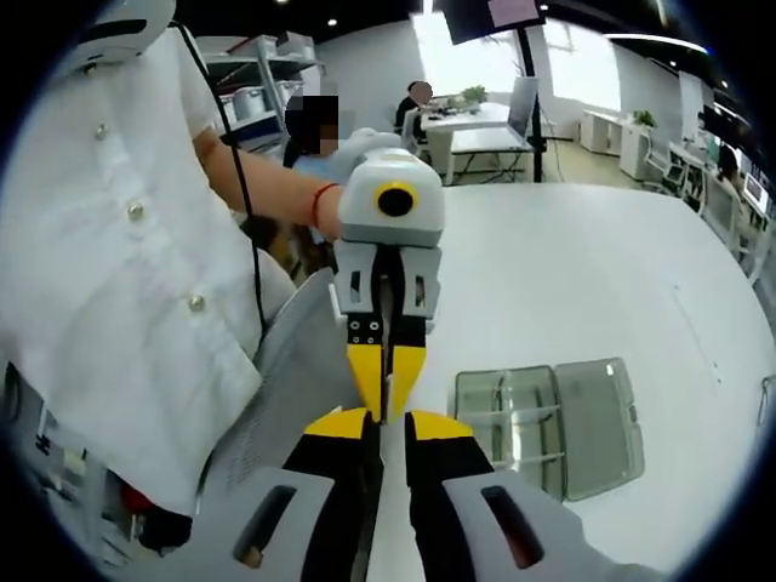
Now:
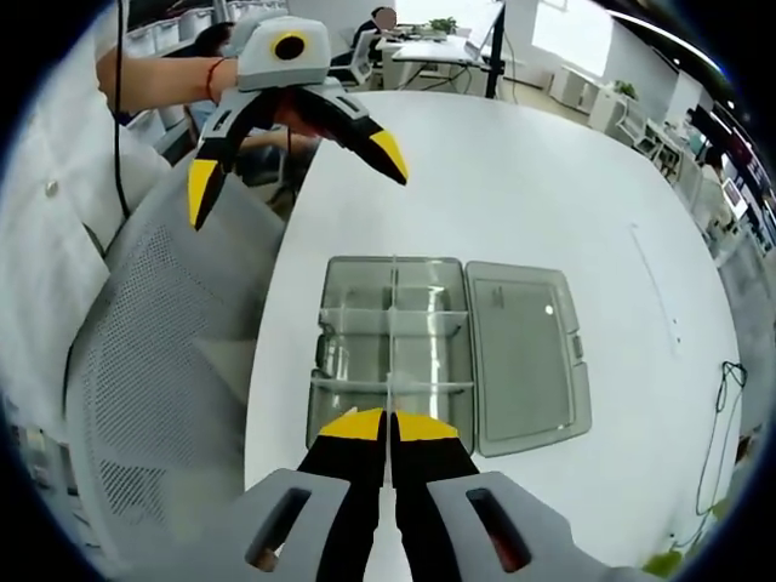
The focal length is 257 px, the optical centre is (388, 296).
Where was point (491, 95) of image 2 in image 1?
[539, 176]
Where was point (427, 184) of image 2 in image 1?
[510, 293]
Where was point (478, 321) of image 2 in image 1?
[564, 408]
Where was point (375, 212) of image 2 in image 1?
[473, 324]
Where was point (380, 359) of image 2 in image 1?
[492, 445]
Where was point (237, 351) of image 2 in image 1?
hidden
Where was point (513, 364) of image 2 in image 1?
[588, 435]
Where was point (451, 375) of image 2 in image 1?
[544, 448]
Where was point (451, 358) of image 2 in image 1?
[544, 436]
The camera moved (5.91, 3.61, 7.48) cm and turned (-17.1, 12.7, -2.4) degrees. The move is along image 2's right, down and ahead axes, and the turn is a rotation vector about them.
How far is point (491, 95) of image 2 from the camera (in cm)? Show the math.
In image 1: (539, 176)
Lens distortion: too large to triangulate
Estimated depth ≈ 63.8 cm
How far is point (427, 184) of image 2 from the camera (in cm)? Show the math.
In image 1: (510, 293)
Lens distortion: too large to triangulate
Estimated depth ≈ 32.7 cm
